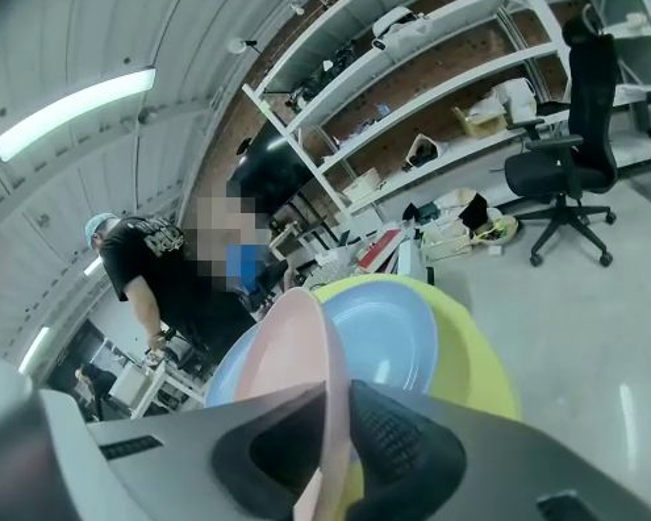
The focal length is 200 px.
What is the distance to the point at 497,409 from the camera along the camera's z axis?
0.090m

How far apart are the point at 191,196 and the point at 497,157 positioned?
15.344 ft

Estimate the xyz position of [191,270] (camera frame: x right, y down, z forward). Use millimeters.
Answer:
(-591, 30, 797)

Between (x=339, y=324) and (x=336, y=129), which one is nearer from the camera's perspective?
(x=339, y=324)

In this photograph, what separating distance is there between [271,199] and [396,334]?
228.1 cm

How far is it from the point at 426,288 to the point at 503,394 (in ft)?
0.534

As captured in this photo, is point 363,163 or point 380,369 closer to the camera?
point 380,369

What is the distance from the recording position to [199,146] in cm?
261.6

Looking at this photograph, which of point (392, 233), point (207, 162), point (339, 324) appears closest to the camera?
point (339, 324)

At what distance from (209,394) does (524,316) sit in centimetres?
120.0

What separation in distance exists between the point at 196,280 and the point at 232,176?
74.01 inches

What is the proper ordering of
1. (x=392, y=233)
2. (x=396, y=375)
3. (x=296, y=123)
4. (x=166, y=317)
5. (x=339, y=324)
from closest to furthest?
(x=396, y=375), (x=339, y=324), (x=166, y=317), (x=392, y=233), (x=296, y=123)

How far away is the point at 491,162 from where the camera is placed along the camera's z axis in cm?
137.6

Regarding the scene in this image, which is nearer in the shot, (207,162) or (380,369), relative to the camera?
(380,369)

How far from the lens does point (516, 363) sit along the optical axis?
52.0 centimetres

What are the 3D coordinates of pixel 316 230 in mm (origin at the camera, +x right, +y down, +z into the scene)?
(-123, -387, 2600)

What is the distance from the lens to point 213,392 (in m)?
0.364

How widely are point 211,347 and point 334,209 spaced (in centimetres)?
209.2

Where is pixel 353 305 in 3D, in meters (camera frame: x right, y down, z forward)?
(0.043, 0.071, 0.302)

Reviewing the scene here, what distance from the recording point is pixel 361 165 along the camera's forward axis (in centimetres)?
199.1

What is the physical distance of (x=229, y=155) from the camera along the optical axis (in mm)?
2600

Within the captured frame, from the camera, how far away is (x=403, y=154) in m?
1.743

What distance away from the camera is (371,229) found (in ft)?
7.676
